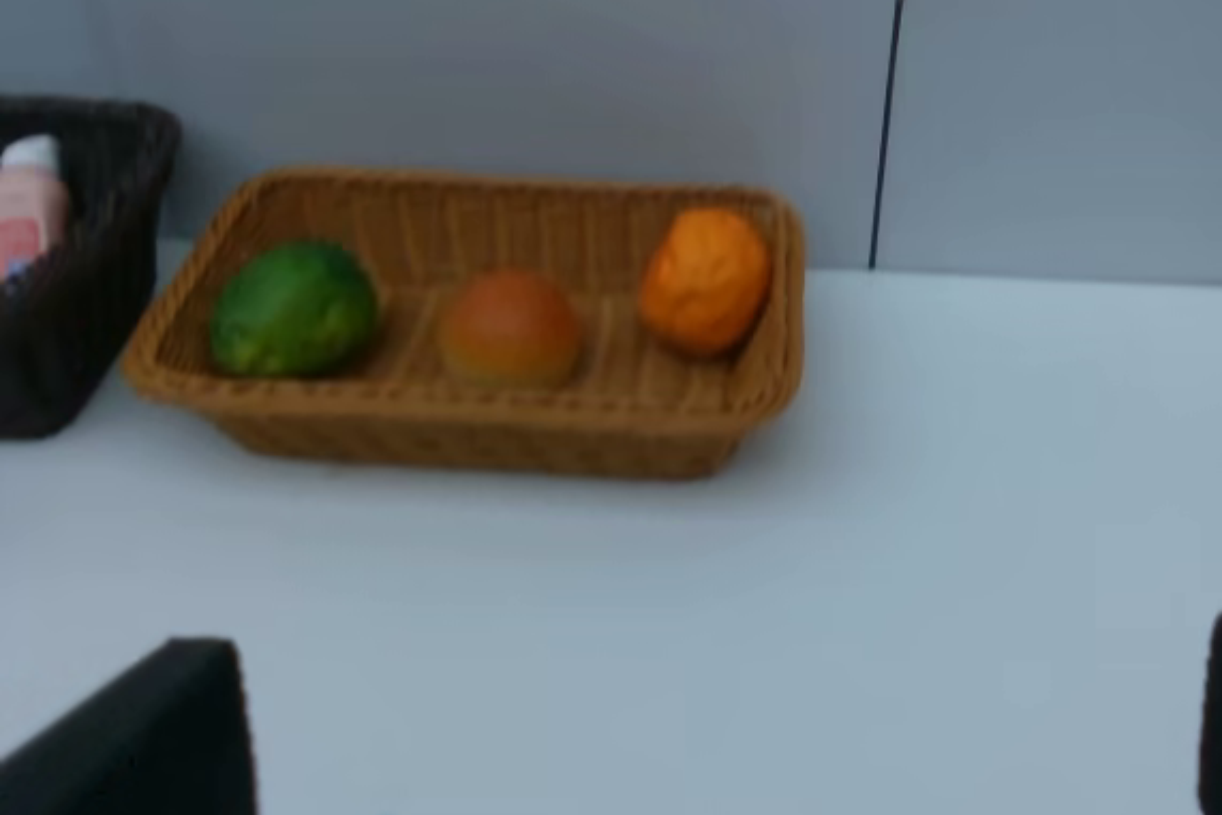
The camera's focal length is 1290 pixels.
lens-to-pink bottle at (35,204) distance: 66 cm
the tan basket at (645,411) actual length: 30 cm
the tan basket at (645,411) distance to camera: 54 cm
